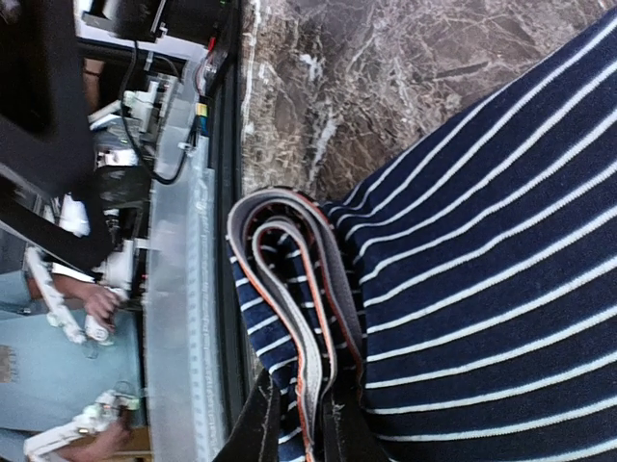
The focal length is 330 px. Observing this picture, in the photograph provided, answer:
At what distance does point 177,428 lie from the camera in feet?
0.998

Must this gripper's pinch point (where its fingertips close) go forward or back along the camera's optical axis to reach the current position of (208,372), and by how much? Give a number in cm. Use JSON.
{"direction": "forward", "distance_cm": 11.4}

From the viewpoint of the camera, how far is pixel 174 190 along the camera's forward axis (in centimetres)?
41.3

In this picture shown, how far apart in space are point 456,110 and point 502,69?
1.7 centimetres

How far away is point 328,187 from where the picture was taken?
0.124 metres

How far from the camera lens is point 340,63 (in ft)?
0.411

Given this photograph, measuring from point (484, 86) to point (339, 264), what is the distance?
6.0 centimetres

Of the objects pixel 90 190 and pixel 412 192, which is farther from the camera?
pixel 90 190

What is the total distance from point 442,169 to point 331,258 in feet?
0.118

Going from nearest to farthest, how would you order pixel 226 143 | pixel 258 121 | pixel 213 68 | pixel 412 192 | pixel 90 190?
pixel 412 192 → pixel 90 190 → pixel 258 121 → pixel 226 143 → pixel 213 68

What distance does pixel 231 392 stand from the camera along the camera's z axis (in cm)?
18.4

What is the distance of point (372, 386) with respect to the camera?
74 mm

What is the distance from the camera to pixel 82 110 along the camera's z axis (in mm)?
65

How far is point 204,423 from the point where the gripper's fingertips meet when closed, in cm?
17.1

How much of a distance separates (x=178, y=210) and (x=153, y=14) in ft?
0.729

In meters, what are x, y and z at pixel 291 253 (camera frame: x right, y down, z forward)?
(-0.002, 0.006, 0.091)

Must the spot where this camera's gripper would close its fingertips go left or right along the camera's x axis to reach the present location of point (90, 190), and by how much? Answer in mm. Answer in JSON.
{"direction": "left", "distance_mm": 77}

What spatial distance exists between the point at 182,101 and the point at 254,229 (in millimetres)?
504

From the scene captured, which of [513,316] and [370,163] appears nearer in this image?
[513,316]

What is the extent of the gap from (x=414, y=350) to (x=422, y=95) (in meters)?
0.070

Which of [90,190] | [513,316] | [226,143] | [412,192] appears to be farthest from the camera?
[226,143]

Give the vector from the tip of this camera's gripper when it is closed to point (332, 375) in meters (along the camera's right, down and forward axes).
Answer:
(0.008, -0.016, -0.018)

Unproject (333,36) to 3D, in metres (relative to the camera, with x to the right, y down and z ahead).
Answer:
(0.015, -0.089, 0.133)

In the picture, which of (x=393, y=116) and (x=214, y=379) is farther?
(x=214, y=379)

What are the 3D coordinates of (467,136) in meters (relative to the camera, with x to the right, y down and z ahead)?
(0.038, -0.021, 0.066)

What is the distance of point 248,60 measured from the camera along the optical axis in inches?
9.27

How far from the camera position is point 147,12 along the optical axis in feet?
0.854
